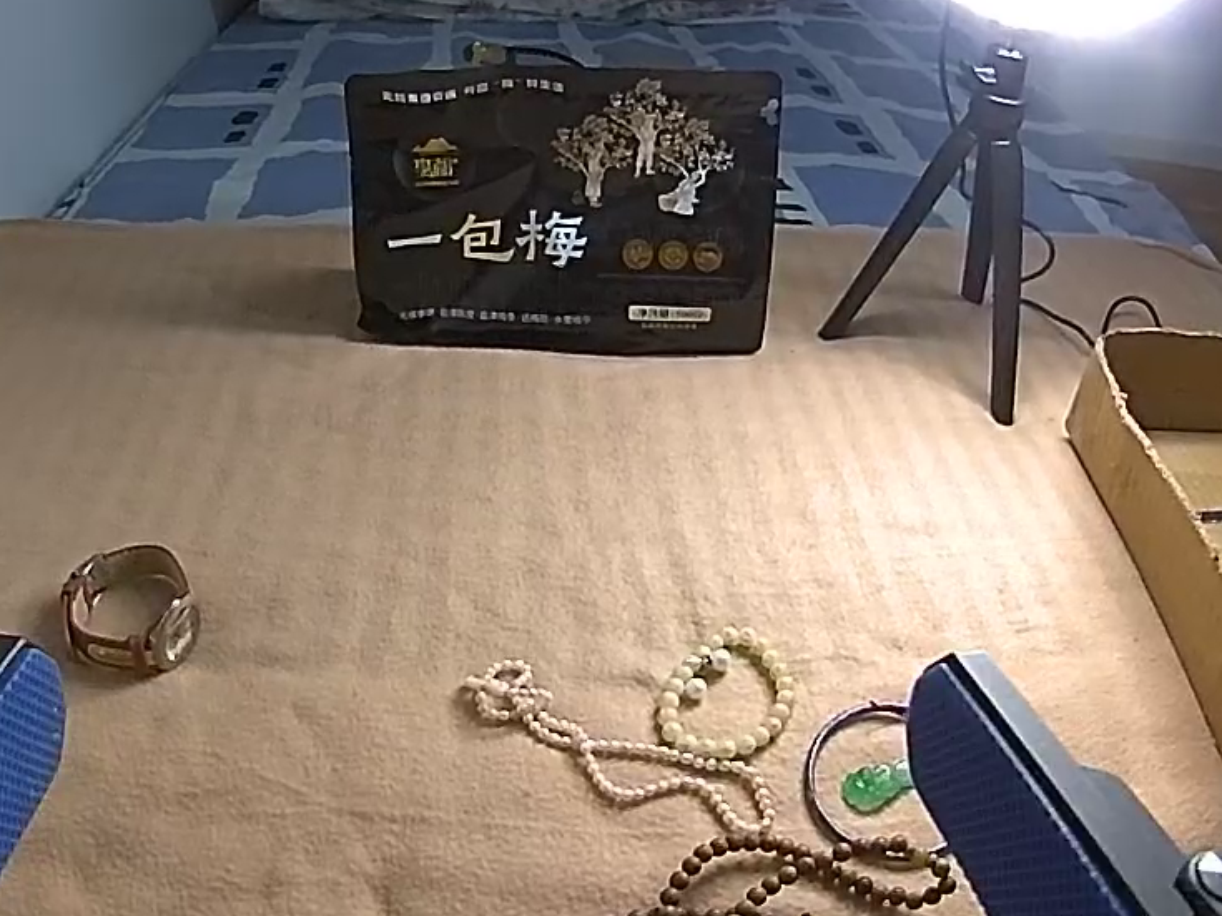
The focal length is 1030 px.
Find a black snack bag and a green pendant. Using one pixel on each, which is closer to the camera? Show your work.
Black snack bag: pixel (566, 210), depth ≈ 56.4 cm
Green pendant: pixel (873, 783), depth ≈ 33.6 cm
Depths: 33.6 < 56.4
Closer: green pendant
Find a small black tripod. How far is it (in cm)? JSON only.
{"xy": [998, 117], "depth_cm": 49.9}
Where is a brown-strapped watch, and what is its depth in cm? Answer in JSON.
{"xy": [133, 609], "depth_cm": 41.1}
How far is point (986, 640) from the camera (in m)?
0.39
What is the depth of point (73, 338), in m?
0.59
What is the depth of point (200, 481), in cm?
48.5
